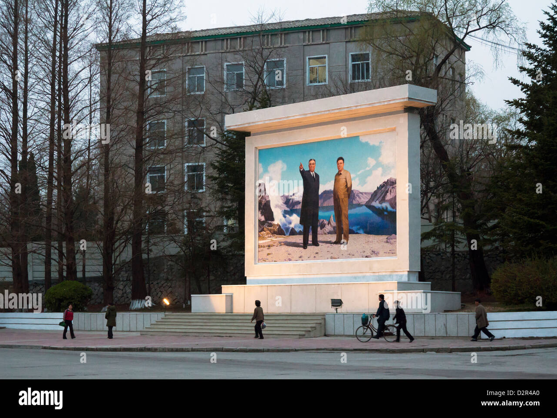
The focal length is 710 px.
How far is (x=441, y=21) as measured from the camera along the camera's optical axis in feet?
124

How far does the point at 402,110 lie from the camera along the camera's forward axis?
3134cm

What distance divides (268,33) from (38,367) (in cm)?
4003

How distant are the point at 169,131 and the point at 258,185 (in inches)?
311

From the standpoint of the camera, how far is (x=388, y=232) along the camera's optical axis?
31339 mm

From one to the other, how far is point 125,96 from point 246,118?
9.34m

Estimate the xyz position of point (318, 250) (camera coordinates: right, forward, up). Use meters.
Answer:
(1.86, 33.50, -1.97)

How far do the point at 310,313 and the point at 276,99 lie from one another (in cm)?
2503

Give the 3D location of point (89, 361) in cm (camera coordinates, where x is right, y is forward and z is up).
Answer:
(-499, 1874, -401)

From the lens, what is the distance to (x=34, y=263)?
5095 cm

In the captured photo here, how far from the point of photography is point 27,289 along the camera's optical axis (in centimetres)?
4317

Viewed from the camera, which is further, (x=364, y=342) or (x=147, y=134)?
(x=147, y=134)

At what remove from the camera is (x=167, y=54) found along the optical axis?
4157cm

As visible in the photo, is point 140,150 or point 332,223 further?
point 140,150

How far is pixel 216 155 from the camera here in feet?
150

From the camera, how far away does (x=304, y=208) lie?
34155 mm

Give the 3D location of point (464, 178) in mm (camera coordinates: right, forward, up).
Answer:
(10248, 39116, 1684)

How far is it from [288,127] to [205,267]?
42.3ft

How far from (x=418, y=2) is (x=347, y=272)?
15871mm

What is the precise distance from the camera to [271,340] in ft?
88.3
